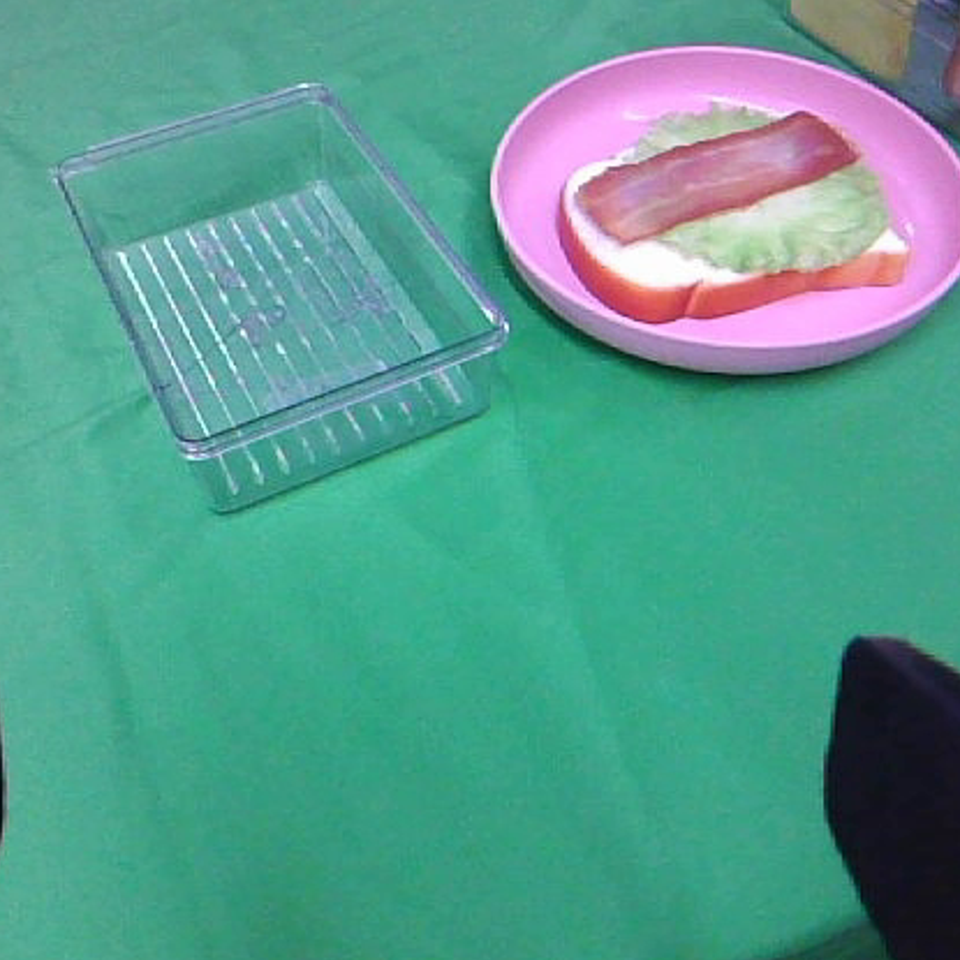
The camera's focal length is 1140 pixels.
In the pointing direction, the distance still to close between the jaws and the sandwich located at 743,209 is 400 millimeters.
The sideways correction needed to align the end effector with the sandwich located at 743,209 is 152 millimeters right.
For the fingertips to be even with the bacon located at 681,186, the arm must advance 409 millimeters.
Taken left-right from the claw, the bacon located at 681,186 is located 125 millimeters right.
